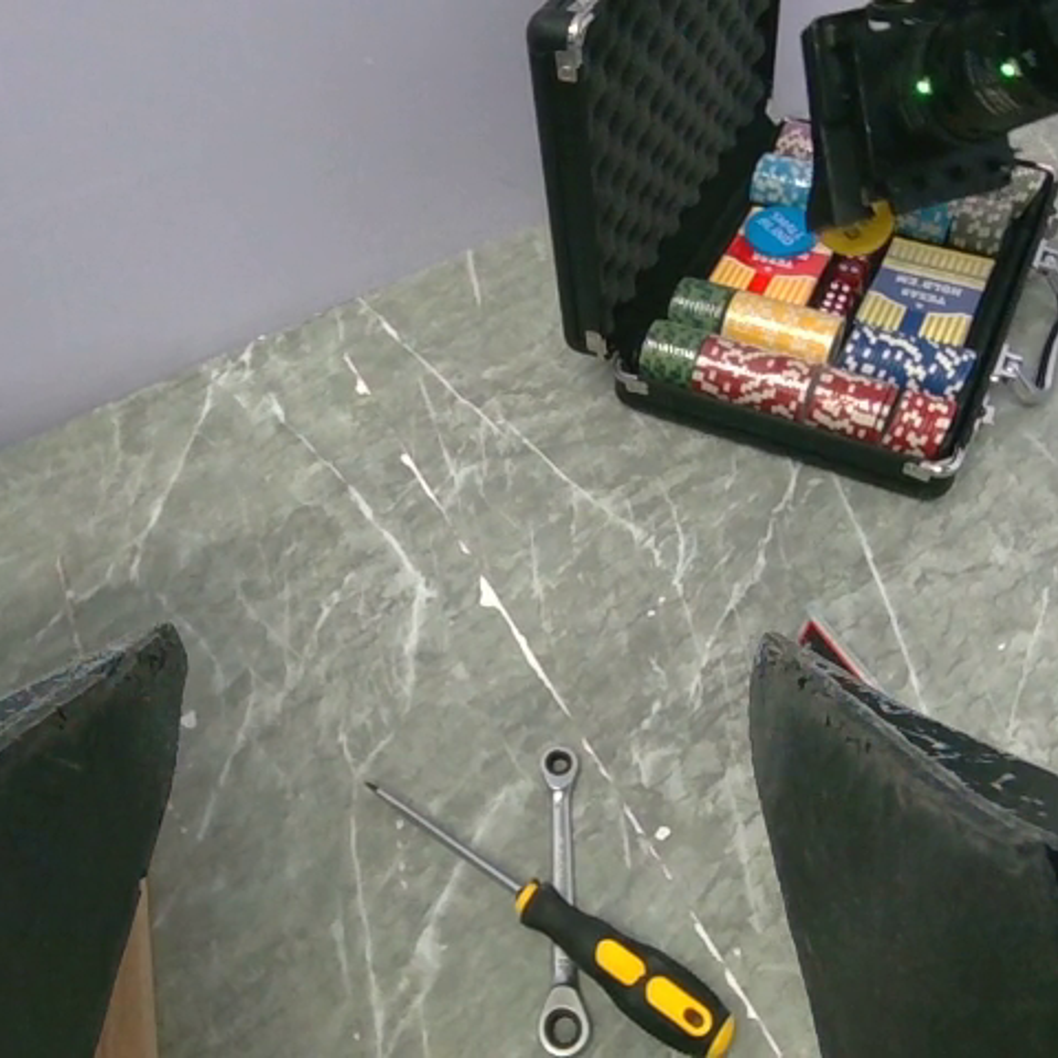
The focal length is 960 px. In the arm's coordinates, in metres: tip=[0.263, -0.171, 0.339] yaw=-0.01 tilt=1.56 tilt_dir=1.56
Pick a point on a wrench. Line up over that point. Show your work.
Wrench: pixel (563, 1015)
Spot straight below the gripper: (564, 1050)
Error right in the image ≈ 0.000 m
Error up in the image ≈ 0.013 m
Image right, in the arm's axes = (cos(yaw), sin(yaw)) = (cos(-0.01), sin(-0.01)) = (1.000, -0.010)
Image up, in the arm's axes = (-sin(yaw), cos(yaw)) = (0.010, 1.000)
Move = error right × image right + error up × image up = 0.000 × (1.000, -0.010) + 0.013 × (0.010, 1.000) = (0.000, 0.013) m
New position = tip + move = (0.263, -0.171) + (0.000, 0.013) = (0.263, -0.158) m
Length of the move = √(0.000² + 0.013²) = 0.013 m
Already lined up (within 0.02 m)? 0.013 < 0.02, so yes
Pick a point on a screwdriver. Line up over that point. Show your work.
Screwdriver: pixel (660, 992)
Spot straight below the gripper: (564, 1050)
Error right in the image ≈ 0.040 m
Error up in the image ≈ 0.014 m
Image right, in the arm's axes = (cos(yaw), sin(yaw)) = (cos(-0.01), sin(-0.01)) = (1.000, -0.010)
Image up, in the arm's axes = (-sin(yaw), cos(yaw)) = (0.010, 1.000)
Move = error right × image right + error up × image up = 0.040 × (1.000, -0.010) + 0.014 × (0.010, 1.000) = (0.040, 0.014) m
New position = tip + move = (0.263, -0.171) + (0.040, 0.014) = (0.303, -0.157) m
Length of the move = √(0.040² + 0.014²) = 0.042 m
Already lined up (within 0.02 m)? 0.042 ≥ 0.02, so no
